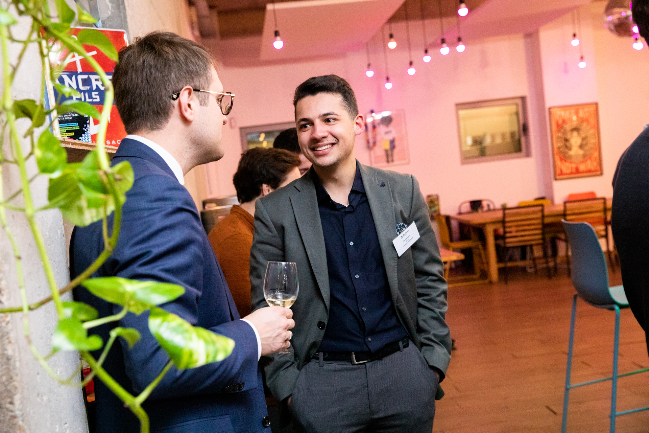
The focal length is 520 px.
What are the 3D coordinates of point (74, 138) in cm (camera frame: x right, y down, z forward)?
(-73, -23, 150)

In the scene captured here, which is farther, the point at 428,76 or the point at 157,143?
the point at 428,76

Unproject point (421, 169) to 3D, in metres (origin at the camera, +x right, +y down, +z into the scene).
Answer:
(1.68, -0.81, 8.89)

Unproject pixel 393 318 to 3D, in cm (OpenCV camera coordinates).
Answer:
(24, 36, 182)

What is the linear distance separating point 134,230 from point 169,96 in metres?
0.40

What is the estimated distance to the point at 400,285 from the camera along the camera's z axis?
1837 mm

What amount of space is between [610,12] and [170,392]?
220 inches

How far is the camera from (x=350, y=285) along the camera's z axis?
71.1 inches

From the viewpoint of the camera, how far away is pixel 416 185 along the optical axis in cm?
203

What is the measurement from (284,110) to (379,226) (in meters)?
7.11

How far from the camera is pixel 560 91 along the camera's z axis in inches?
339

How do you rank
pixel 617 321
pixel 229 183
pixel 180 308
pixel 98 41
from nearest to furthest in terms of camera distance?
pixel 98 41 < pixel 180 308 < pixel 617 321 < pixel 229 183

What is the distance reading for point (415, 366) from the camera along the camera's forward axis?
1795mm

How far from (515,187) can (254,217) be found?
795 centimetres

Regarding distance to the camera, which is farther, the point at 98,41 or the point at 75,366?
the point at 75,366

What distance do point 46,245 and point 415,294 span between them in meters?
1.31

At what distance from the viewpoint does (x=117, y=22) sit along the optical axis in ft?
7.87

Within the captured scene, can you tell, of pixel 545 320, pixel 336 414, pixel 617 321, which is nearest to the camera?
pixel 336 414

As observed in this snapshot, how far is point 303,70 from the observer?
8680mm

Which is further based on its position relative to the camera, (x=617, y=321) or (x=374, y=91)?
(x=374, y=91)

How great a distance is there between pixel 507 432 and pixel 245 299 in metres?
1.83

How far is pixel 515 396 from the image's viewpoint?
11.6 ft

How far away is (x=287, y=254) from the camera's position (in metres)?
1.84
